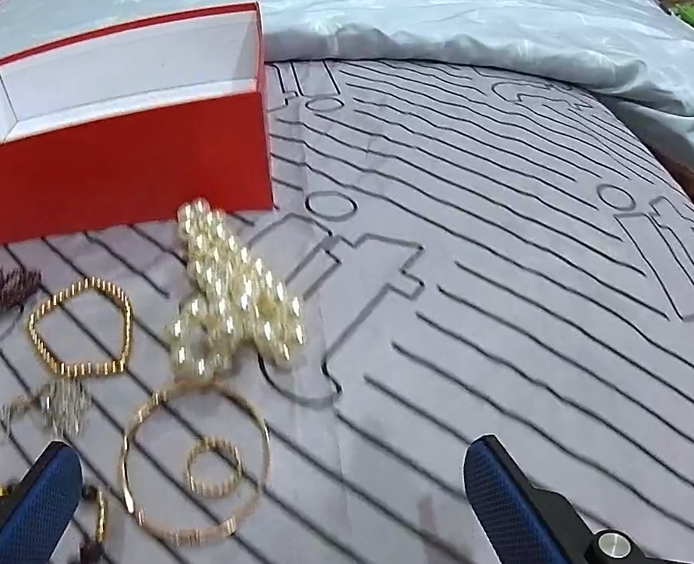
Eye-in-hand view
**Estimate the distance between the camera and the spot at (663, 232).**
Approx. 24.4 cm.

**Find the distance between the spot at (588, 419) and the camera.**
Approx. 16.7 cm.

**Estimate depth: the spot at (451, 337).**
Approx. 19.3 cm.

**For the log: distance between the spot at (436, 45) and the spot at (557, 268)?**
Approx. 24.4 cm.

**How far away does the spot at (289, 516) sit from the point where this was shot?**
Approx. 14.3 cm.

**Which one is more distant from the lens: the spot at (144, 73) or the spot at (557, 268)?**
The spot at (144, 73).

